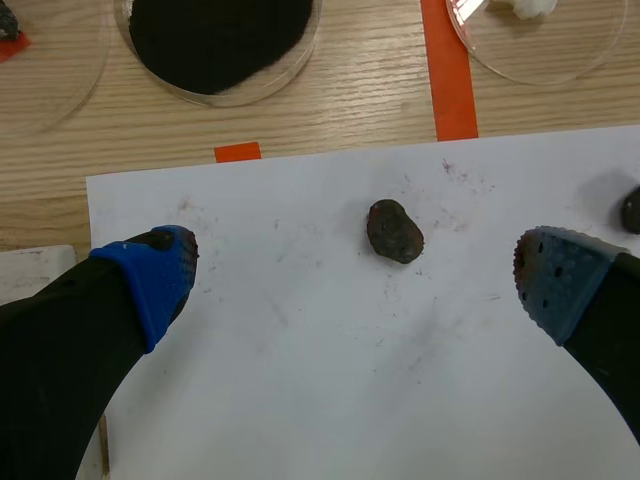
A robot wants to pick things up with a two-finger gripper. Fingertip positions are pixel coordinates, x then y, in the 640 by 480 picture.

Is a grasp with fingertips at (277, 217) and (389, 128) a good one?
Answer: No

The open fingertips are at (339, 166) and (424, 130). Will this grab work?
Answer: No

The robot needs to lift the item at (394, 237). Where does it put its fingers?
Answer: [[351, 265], [422, 207]]

